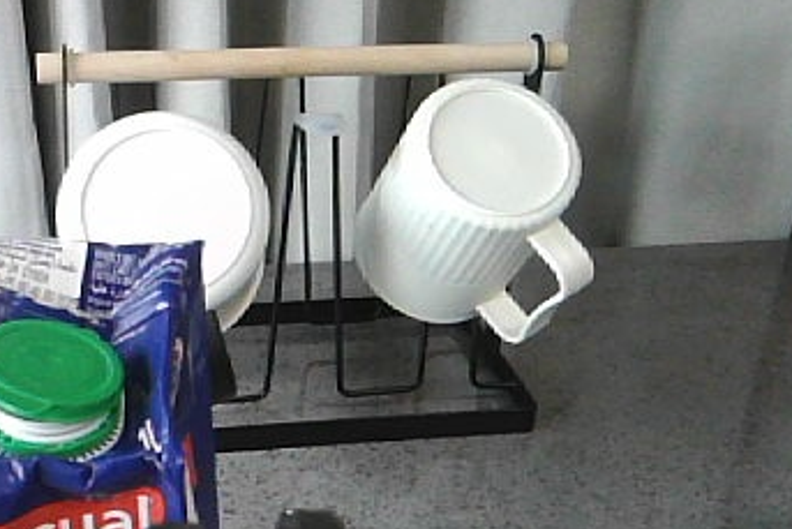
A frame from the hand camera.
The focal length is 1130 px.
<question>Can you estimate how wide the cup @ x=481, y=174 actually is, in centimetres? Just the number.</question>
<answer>10.0</answer>
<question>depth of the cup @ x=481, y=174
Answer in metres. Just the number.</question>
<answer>0.482</answer>
